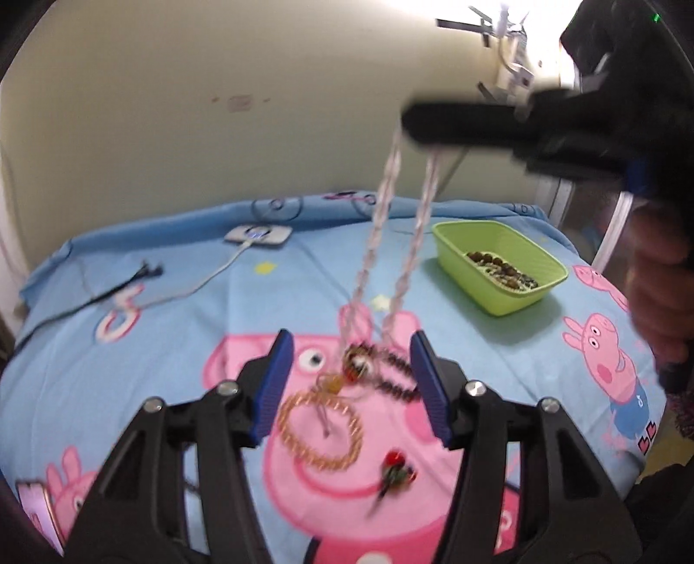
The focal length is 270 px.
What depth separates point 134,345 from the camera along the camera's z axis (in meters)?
0.205

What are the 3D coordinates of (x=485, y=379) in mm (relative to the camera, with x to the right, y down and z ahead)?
(128, 99, 219)

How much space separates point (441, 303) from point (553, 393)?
0.173m

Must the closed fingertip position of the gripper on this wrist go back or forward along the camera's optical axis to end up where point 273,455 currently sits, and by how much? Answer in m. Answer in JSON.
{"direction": "forward", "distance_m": 0.025}

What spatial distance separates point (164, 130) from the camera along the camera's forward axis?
0.282 meters

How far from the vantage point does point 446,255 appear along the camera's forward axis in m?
0.337

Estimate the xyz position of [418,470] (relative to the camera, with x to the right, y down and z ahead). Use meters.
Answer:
(0.049, 0.142, 0.152)

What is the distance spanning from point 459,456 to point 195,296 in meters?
0.312

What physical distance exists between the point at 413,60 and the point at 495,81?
0.683 ft

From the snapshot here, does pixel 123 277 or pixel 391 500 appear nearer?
pixel 391 500

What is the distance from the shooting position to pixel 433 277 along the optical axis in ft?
1.138

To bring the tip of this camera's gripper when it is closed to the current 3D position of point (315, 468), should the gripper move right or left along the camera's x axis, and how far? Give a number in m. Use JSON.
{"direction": "left", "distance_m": 0.024}

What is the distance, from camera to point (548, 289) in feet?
0.867

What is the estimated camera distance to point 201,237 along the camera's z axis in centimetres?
37.4

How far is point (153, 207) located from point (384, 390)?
42.6cm

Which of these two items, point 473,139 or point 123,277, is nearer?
point 473,139

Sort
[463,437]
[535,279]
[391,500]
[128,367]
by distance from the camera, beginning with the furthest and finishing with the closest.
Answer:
1. [535,279]
2. [128,367]
3. [391,500]
4. [463,437]

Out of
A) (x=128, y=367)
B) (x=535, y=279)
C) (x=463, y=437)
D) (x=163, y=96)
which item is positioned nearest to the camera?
(x=463, y=437)

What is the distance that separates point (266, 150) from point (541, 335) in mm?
463

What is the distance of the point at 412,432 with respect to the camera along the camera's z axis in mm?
179

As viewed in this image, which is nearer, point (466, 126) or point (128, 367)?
point (466, 126)

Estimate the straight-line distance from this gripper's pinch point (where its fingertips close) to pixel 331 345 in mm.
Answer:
120

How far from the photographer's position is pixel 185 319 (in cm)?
24.7

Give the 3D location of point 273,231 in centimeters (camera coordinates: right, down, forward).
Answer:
(-11.8, -6.8, 39.7)

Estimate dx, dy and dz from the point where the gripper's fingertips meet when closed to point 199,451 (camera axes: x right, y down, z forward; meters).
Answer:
(-0.037, 0.009, -0.082)

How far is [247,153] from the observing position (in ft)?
1.172

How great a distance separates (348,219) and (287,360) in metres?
0.354
